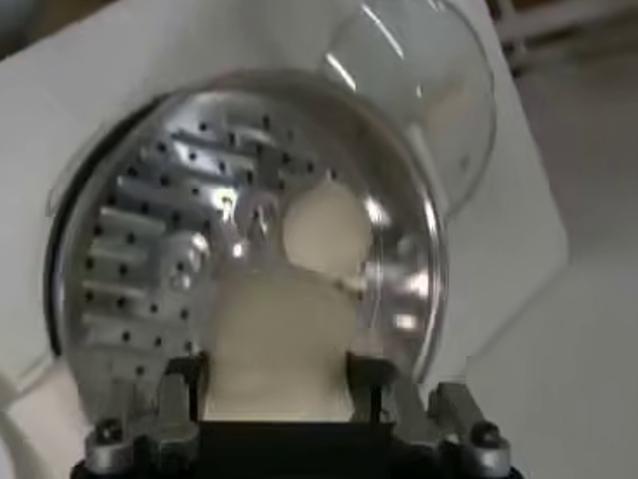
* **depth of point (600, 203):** 1024 millimeters
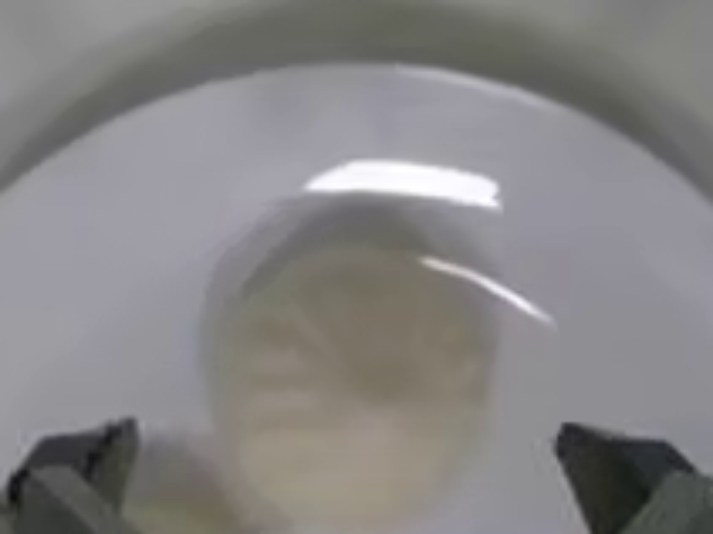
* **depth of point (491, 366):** 345 millimeters
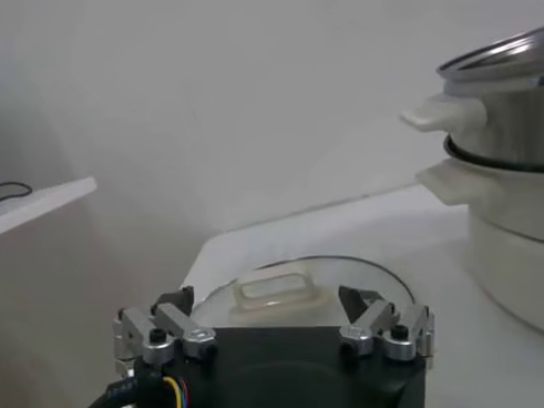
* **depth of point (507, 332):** 325 millimeters
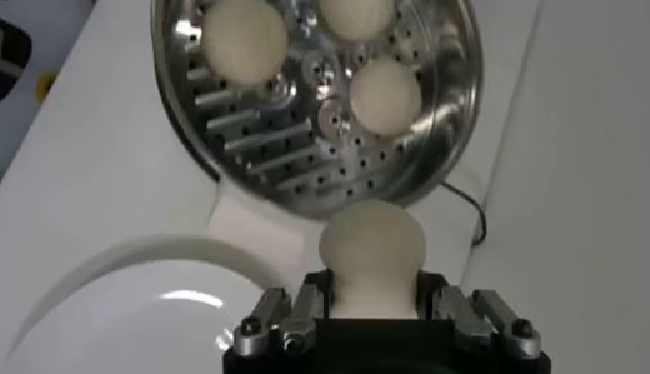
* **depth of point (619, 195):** 447 millimeters
